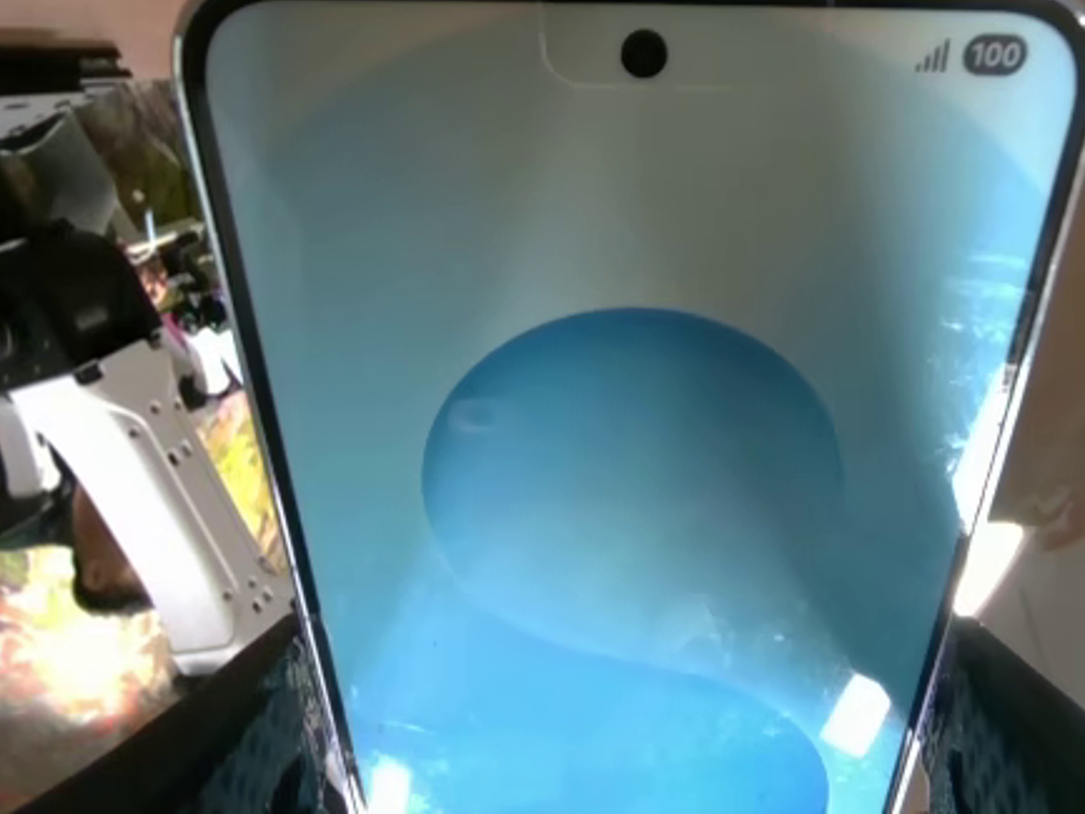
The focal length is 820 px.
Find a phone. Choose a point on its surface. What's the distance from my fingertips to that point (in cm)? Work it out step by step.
Where the fingertips would meet: pixel (627, 652), depth ≈ 9.5 cm
Phone: pixel (637, 214), depth ≈ 6.6 cm
Ahead = object depth − fingertip depth = 6.6 − 9.5 = -2.9 cm
Right of the fingertips ≈ 0.1 cm
Down from the fingertips ≈ -4.6 cm
Straight-line distance = √(ahead² + right² + down²) = √((-2.9)² + 0.1² + (-4.6)²) = 5.4 cm
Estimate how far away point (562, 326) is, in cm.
7.0
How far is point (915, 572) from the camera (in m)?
0.082
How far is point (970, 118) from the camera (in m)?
0.064
